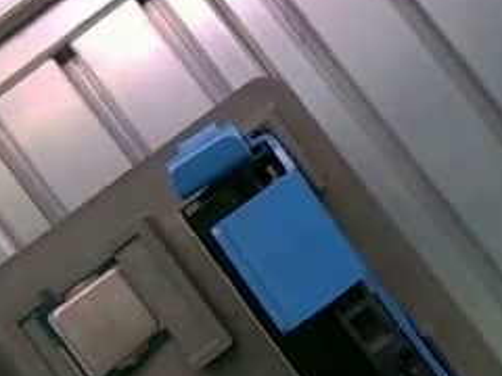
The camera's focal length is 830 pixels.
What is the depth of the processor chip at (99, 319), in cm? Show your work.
Real span ≈ 3.2 cm
Opposite edges: (77, 289), (129, 360)
Span in the image = sqrt((129 - 77)^2 + (360 - 289)^2) = 88 px
Depth = focal length * real span / span in the image = 830 * 3.2 / 88 = 30.2 cm
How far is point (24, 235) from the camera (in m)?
0.319
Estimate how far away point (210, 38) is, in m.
0.326
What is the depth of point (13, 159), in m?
0.323
